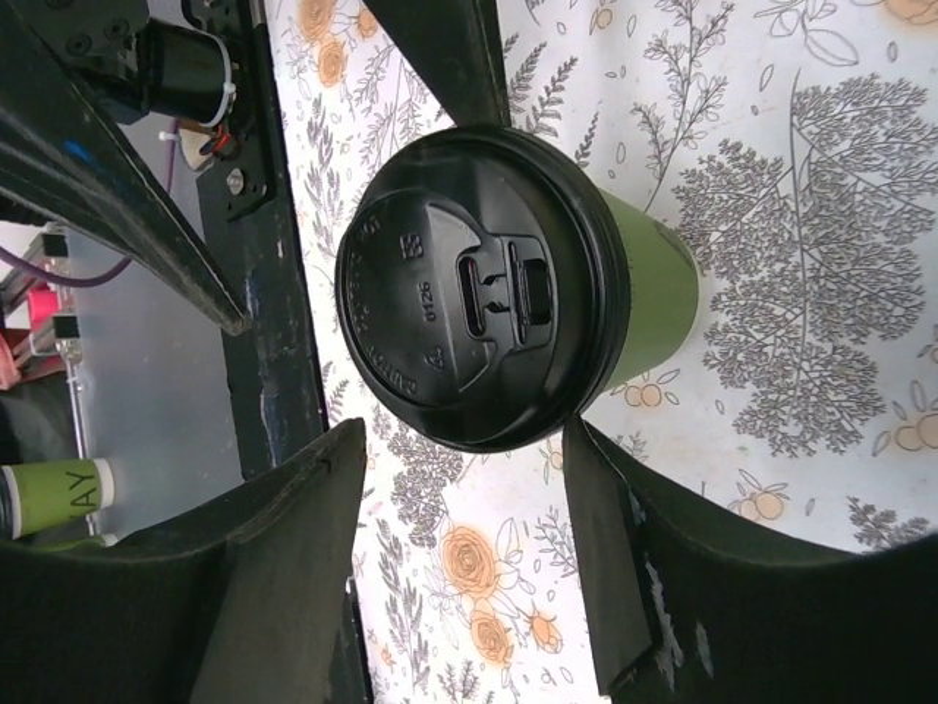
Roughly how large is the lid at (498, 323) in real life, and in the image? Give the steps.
Real size ≈ 8.1 cm
Endpoints: (413, 143), (550, 432)
Size in pixels = √((550 − 413)² + (432 − 143)²) = 320 px
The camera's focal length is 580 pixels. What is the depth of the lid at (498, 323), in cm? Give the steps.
Distance from the camera = focal length × real size ÷ size in pixels = 580 × 8.1 ÷ 320 = 14.7 cm
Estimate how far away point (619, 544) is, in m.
0.095
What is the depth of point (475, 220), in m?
0.138
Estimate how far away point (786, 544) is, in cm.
7.4
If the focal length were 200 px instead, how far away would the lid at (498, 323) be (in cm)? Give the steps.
Distance from the camera = focal length × real size ÷ size in pixels = 200 × 8.1 ÷ 320 = 5.1 cm
